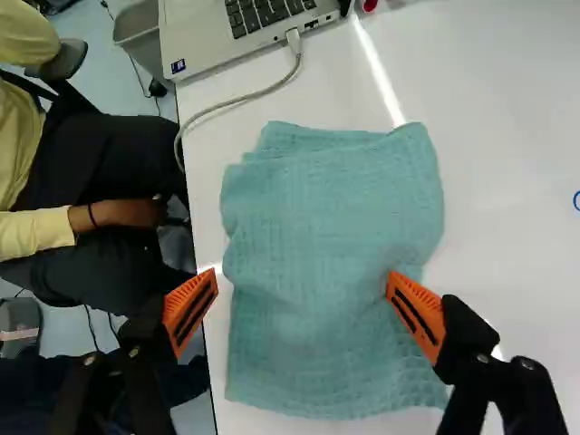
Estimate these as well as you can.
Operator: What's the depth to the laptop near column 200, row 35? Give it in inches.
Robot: Approximately 10.5 inches.
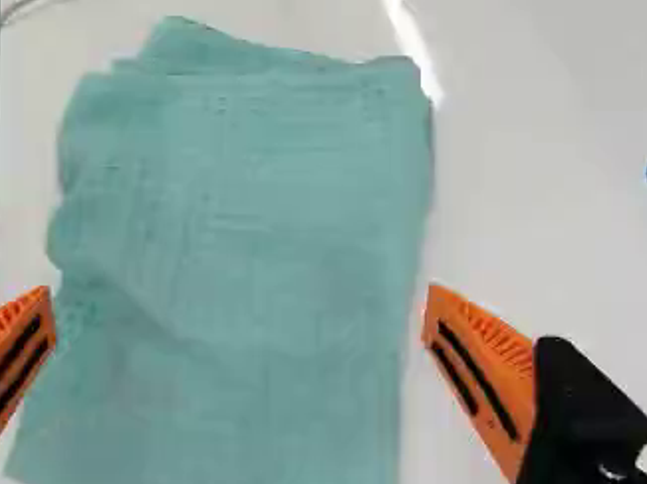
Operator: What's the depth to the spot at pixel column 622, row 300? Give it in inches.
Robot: Approximately 9.5 inches.
